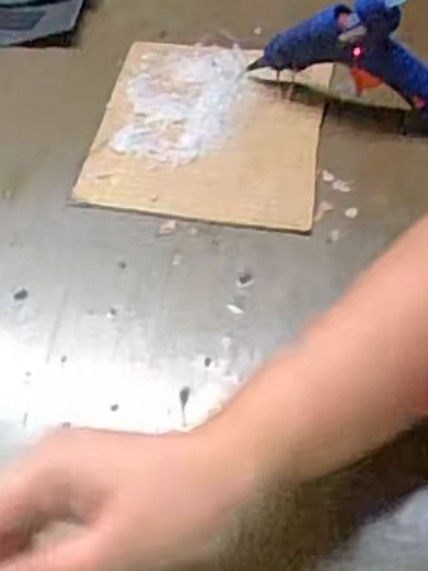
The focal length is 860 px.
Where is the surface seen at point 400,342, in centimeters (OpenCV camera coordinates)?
(8.5, 2.5, 40.4)

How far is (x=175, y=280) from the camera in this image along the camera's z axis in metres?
0.529

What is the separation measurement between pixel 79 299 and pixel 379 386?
0.198 metres

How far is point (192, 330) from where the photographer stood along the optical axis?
0.509 meters

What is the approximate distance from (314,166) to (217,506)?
282 millimetres

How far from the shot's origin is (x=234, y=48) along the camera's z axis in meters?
0.647

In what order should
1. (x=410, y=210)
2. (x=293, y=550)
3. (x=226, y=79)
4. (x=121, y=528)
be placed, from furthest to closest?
(x=226, y=79) → (x=410, y=210) → (x=293, y=550) → (x=121, y=528)

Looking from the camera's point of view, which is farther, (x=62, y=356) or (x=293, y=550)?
(x=62, y=356)

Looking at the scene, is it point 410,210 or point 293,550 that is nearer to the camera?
point 293,550

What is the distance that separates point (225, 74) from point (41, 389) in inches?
10.88

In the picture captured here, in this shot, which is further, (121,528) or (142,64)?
(142,64)

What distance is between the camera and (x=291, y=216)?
55.9cm

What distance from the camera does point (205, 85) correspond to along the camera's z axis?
2.047 feet

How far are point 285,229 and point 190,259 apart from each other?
65 millimetres

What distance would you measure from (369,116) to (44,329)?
27.2cm

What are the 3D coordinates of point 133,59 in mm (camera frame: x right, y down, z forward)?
(-62, -173, 644)

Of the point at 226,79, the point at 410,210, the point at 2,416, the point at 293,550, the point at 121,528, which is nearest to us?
the point at 121,528

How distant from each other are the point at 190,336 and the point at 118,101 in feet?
0.700

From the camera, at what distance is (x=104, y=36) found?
0.687 metres

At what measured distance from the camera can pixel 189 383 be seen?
0.489 meters

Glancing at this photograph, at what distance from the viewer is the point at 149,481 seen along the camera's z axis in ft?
1.149

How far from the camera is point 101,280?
1.742ft

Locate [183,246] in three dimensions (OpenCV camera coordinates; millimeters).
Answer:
(-20, -25, 545)
